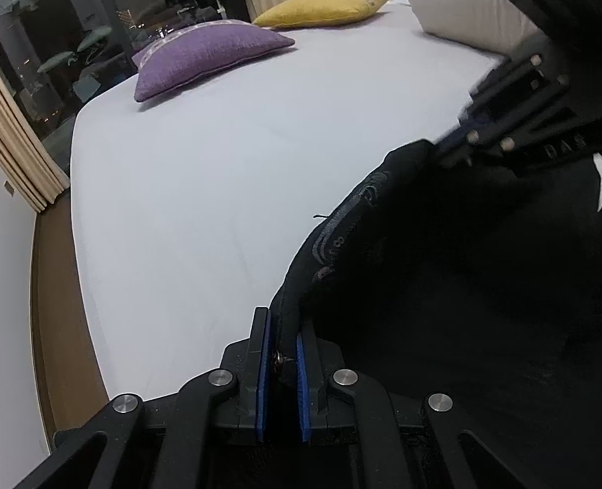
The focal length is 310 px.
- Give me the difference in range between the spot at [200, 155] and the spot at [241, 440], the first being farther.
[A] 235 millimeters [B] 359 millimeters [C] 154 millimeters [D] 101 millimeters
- B
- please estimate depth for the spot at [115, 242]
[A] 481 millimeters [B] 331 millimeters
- B
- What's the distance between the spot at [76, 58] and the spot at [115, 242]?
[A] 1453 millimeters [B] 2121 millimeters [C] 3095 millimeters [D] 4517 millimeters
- C
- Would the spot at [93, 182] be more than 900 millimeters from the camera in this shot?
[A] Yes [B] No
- B
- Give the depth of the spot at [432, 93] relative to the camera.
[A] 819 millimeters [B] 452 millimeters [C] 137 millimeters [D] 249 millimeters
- B
